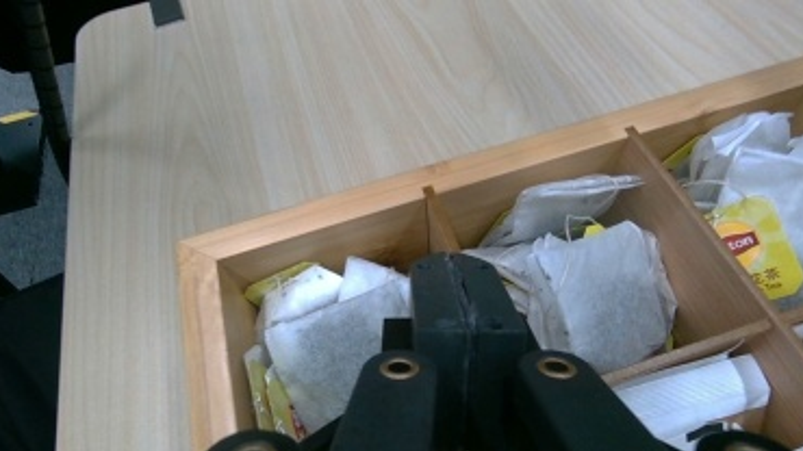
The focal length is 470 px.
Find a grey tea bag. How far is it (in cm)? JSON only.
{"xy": [578, 198], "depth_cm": 14.6}
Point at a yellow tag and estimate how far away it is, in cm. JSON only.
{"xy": [745, 222], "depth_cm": 14.3}
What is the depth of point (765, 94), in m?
0.156
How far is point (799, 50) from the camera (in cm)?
26.9
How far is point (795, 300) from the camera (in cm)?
14.4
